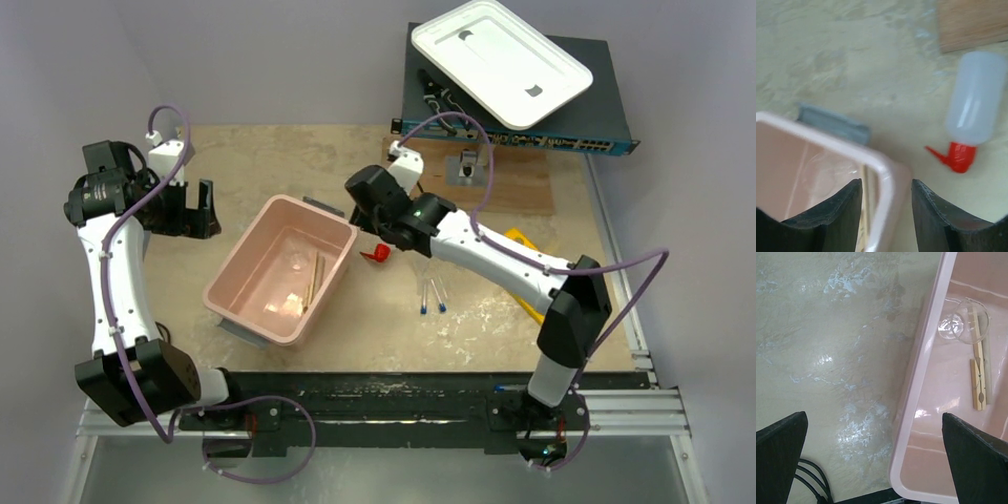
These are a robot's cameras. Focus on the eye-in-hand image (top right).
the squeeze bottle at column 977, row 94 sideways correction: 11.0 centimetres to the right.
forward distance from the fingertips along the gripper's pointing direction to the squeeze bottle at column 977, row 94: 14.3 centimetres.
